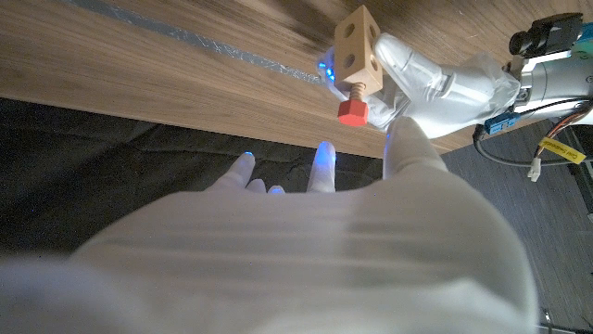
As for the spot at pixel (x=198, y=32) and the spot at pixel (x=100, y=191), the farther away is the spot at pixel (x=100, y=191).
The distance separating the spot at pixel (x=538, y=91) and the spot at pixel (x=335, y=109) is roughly thirty-one centimetres.
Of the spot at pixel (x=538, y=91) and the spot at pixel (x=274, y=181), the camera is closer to the spot at pixel (x=538, y=91).
